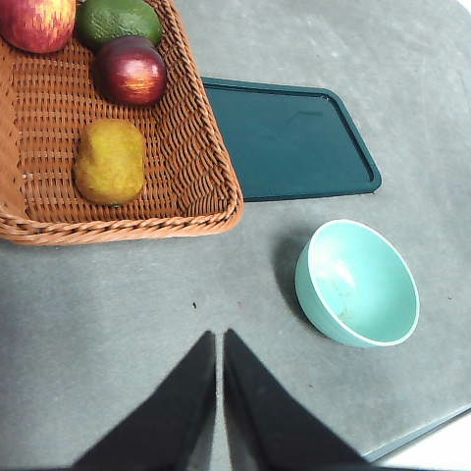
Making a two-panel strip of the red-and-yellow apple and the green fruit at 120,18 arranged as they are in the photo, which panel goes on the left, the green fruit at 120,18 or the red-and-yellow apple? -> the red-and-yellow apple
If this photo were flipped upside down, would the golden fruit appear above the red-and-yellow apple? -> yes
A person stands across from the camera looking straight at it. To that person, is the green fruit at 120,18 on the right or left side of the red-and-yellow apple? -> left
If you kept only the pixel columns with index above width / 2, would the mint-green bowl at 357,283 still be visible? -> yes
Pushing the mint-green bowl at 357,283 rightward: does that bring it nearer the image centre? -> no
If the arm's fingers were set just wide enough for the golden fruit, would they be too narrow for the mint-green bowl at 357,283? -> yes
